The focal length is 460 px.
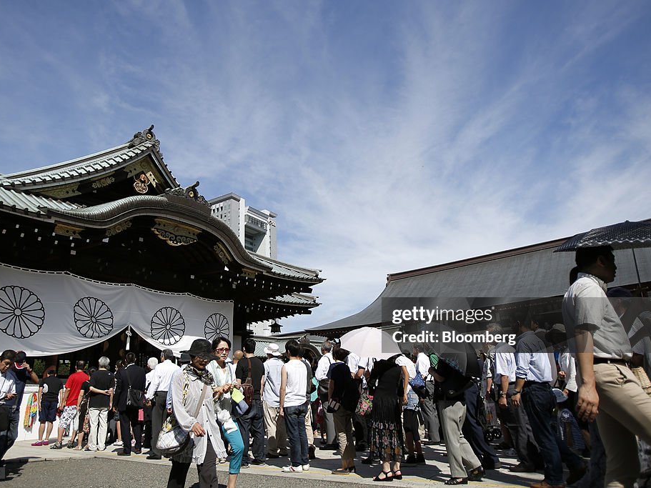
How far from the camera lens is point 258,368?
7167 millimetres

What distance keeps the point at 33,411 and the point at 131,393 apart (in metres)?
3.19

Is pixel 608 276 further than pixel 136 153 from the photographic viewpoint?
No

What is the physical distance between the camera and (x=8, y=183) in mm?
9115

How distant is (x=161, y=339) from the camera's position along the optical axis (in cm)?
1134

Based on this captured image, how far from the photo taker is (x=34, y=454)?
24.5ft

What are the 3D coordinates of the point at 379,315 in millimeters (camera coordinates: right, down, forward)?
(2357, 3164, 20419)

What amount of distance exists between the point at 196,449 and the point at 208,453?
16 cm

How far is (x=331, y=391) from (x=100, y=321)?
6.64 metres

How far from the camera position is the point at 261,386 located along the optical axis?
7.17m

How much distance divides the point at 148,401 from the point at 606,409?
704 cm

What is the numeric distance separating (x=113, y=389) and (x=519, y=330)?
22.8 ft

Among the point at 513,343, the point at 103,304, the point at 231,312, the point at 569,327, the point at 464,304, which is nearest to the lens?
the point at 569,327

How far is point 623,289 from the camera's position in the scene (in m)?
4.13

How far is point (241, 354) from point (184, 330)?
4.61 m

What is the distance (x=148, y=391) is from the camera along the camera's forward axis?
25.1ft

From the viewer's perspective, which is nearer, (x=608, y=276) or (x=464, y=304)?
(x=608, y=276)

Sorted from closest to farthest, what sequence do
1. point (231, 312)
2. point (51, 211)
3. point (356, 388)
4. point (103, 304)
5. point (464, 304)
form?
point (356, 388) < point (51, 211) < point (103, 304) < point (231, 312) < point (464, 304)

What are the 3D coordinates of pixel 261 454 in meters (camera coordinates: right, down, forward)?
(-0.96, 3.18, 6.91)

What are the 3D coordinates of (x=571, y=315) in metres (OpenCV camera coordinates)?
(1.49, 0.43, 2.84)

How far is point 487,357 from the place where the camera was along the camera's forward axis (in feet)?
27.5

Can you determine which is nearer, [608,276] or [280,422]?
[608,276]

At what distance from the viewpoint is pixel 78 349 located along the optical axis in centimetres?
959
